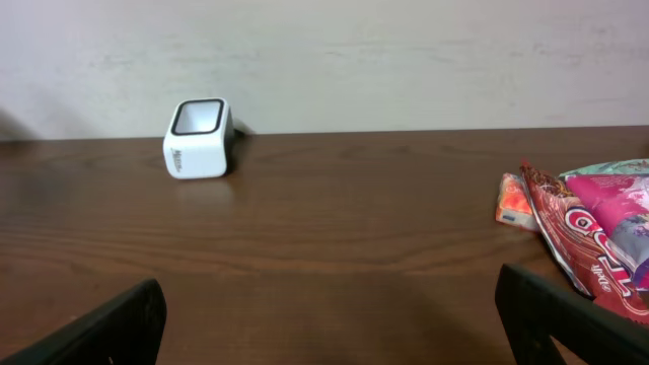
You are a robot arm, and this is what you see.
Would you say the packet at column 580, row 243 is less than 20 centimeters from the gripper's fingertips? True or false?
False
